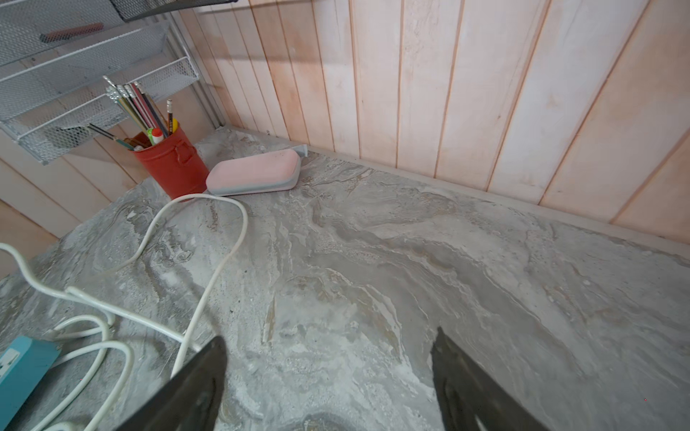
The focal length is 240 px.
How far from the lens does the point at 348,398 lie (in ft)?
0.736

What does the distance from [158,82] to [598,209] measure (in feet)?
2.485

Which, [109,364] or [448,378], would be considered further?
[109,364]

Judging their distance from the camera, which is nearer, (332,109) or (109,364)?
(109,364)

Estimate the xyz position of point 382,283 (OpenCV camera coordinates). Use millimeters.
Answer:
(61, 79, 290)

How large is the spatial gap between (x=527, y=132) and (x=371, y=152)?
235mm

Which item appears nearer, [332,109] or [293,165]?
[293,165]

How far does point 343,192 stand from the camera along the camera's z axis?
1.330 feet

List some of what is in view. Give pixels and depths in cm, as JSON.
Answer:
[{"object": "pink case", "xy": [254, 175], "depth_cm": 42.5}]

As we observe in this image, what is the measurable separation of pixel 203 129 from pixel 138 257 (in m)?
0.405

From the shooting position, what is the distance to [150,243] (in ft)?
1.390

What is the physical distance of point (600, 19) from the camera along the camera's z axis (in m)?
0.210

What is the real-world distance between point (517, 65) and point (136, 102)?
556 mm

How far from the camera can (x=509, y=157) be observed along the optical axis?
1.051ft

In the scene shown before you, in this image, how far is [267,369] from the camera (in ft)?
0.834

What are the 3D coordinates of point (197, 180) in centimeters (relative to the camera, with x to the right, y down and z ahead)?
(-26.3, -5.9, 47.4)

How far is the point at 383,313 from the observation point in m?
0.267

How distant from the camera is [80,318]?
321 mm
